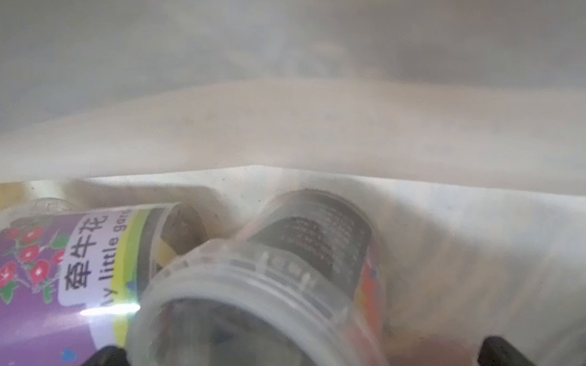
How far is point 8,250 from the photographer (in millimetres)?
156

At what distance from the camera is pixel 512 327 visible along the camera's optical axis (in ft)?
0.544

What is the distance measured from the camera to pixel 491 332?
0.167 meters

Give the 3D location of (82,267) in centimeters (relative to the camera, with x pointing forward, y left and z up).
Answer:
(14.6, 8.1, -3.0)

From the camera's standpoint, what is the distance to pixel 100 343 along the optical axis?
13.8 cm

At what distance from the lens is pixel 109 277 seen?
142 millimetres

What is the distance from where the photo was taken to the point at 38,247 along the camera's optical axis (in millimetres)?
154

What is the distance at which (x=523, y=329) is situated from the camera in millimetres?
164

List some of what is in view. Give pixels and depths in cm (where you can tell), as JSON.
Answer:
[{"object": "purple-labelled jar", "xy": [31, 293], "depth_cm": 14.5}, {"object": "clear jar", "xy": [263, 350]}]

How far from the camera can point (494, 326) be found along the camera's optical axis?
0.168m
